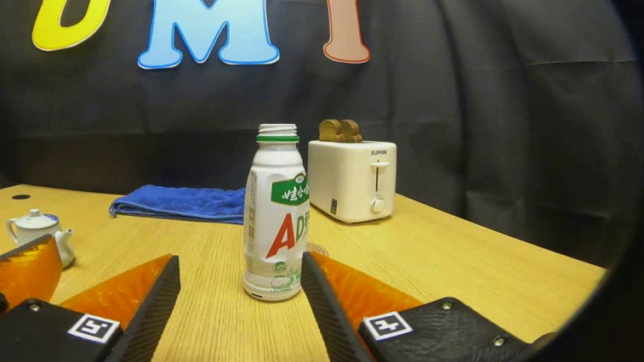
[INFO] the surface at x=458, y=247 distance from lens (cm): 39.8
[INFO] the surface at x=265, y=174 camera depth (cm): 23.6
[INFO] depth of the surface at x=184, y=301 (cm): 23.8
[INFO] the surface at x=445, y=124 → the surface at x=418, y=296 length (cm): 64.3
